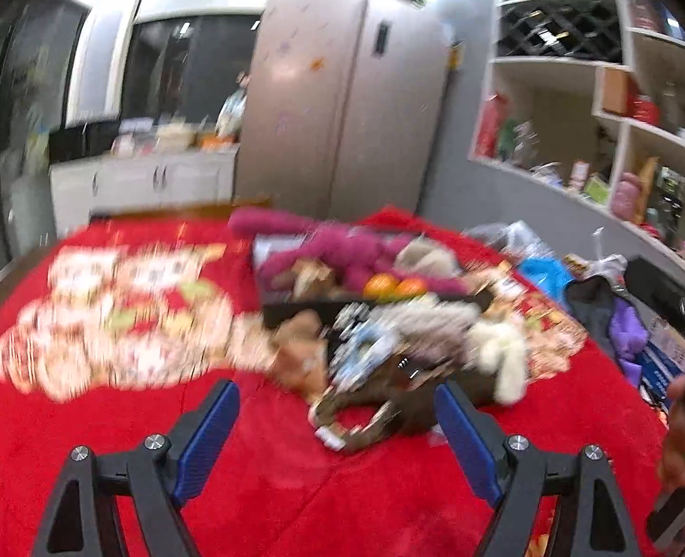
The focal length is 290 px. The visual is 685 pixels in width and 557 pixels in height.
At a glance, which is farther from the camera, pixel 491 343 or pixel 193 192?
pixel 193 192

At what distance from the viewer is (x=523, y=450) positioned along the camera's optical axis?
0.06 meters

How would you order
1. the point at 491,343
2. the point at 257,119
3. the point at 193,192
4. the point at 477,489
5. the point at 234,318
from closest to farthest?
the point at 477,489 < the point at 491,343 < the point at 234,318 < the point at 257,119 < the point at 193,192

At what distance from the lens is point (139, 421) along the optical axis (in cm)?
15.6

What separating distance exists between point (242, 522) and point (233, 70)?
2.24 m

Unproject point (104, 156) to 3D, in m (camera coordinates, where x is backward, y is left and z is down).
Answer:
(-1.205, 1.415, -0.773)

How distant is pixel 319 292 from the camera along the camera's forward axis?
0.30 meters

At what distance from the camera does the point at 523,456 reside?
0.194 feet

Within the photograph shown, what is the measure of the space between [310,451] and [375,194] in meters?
1.33

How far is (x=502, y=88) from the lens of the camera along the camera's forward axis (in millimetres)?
957

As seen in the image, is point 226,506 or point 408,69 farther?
point 408,69

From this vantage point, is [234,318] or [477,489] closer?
[477,489]

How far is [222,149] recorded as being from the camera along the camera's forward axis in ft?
4.77

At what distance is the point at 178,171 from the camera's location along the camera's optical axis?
1.41 m

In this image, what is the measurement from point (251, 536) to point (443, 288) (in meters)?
0.33

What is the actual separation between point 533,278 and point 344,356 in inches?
19.28

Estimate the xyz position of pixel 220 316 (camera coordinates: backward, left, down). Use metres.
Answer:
(-0.282, 0.127, 0.038)

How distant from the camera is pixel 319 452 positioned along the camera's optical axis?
17.6cm

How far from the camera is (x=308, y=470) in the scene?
0.16 metres

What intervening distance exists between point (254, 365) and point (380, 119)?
1.28 metres

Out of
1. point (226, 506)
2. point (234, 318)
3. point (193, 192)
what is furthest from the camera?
point (193, 192)

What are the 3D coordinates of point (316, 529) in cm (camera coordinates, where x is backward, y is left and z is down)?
(-12.5, 1.5, 14.7)

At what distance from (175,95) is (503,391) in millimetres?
2322
